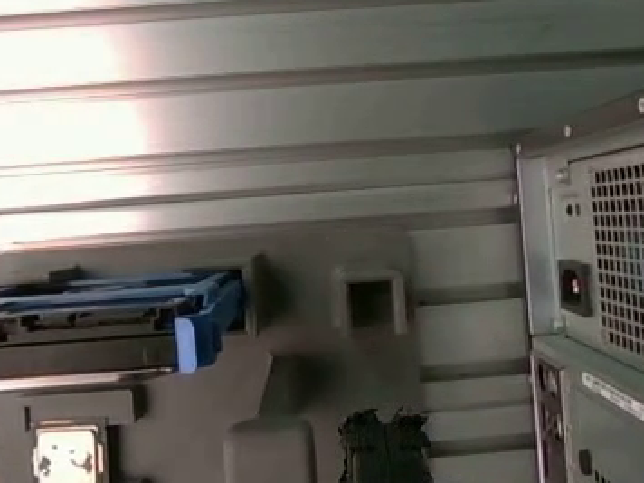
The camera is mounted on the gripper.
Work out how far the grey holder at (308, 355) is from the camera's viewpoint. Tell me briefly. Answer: Maybe 0.369 m.
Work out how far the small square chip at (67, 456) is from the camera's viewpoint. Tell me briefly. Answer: Maybe 0.356 m.
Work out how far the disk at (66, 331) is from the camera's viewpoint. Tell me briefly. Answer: Maybe 0.219 m.
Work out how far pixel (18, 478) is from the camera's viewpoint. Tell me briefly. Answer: Maybe 0.364 m.
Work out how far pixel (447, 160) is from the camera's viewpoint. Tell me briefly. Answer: Maybe 0.372 m.
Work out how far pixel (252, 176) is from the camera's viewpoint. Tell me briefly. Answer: Maybe 0.372 m.
